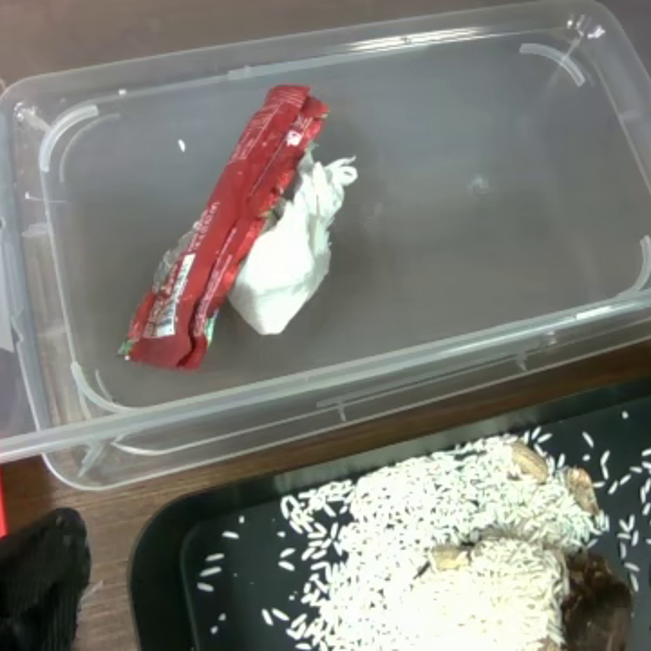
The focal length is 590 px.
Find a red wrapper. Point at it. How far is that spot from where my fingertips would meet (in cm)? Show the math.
Where the fingertips would meet: pixel (367, 538), depth ≈ 9.5 cm
Red wrapper: pixel (167, 342), depth ≈ 20.9 cm
Ahead = object depth − fingertip depth = 20.9 − 9.5 = 11.4 cm
Right of the fingertips ≈ -7.2 cm
Down from the fingertips ≈ -2.8 cm
Distance = √(ahead² + right² + down²) = √(11.4² + (-7.2)² + (-2.8)²) = 13.8 cm
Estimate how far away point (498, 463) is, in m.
0.249
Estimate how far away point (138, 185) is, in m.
0.262
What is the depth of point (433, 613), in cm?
22.8
